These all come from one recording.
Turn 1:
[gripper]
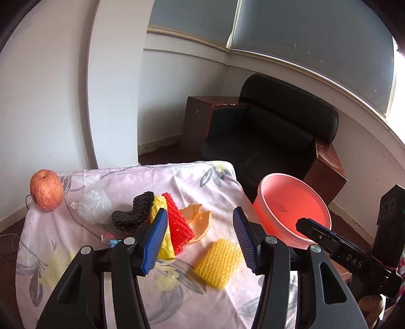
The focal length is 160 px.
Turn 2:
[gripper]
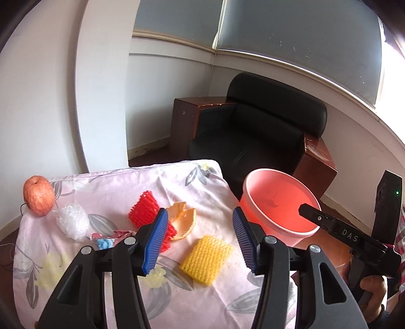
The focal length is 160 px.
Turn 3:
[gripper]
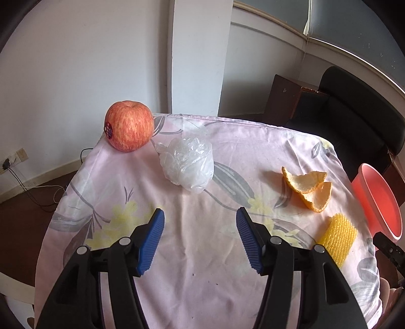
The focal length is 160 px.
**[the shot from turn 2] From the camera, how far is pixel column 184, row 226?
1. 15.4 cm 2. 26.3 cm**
2

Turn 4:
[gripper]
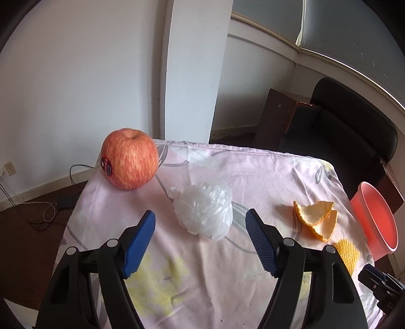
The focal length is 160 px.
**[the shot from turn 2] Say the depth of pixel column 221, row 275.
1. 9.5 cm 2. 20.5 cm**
2

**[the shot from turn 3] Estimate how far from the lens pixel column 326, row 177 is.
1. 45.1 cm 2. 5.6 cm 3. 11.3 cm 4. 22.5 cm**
4

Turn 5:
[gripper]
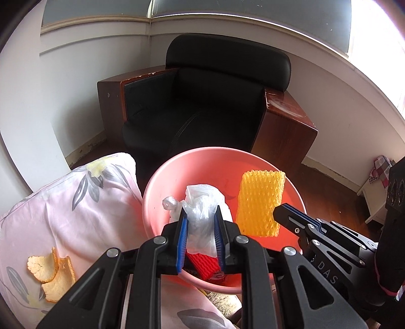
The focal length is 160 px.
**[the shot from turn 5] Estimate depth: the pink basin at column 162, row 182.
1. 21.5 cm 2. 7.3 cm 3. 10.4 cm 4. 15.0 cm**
1

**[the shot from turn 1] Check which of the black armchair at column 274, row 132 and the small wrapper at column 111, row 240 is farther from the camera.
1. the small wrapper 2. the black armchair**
2

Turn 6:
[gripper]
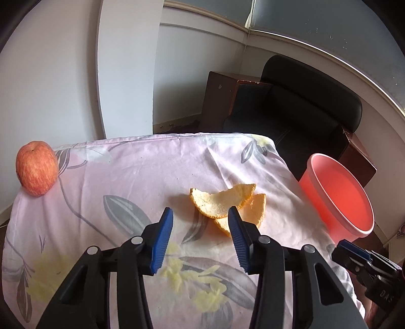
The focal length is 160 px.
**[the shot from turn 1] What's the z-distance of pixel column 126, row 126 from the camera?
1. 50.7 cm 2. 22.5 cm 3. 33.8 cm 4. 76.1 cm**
4

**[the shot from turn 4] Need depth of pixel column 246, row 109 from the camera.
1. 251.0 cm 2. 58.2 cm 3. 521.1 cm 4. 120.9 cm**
4

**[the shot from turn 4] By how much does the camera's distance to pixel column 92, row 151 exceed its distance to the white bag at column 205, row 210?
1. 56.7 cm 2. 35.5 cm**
1

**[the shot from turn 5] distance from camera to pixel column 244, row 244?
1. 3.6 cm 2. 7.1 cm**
2

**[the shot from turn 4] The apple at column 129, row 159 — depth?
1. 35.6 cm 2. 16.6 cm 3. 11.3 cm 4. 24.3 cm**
2

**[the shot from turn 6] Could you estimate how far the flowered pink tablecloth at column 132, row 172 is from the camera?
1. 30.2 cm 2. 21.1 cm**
2

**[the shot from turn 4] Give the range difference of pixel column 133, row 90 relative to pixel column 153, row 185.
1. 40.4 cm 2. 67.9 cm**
1

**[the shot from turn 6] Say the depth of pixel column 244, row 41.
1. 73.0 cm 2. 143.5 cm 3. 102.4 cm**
3

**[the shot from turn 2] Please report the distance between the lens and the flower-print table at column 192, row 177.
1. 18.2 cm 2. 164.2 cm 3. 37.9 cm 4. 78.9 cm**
3

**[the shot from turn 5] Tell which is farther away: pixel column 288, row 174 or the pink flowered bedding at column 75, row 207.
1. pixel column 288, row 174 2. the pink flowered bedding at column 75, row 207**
1

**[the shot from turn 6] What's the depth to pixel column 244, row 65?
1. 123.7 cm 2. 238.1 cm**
1

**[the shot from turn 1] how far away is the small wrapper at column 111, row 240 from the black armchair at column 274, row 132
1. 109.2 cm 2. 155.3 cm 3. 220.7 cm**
1

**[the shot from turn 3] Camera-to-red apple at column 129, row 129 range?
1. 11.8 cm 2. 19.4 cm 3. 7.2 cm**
2

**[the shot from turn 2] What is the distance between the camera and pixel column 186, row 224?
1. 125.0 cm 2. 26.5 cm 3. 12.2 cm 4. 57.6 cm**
2

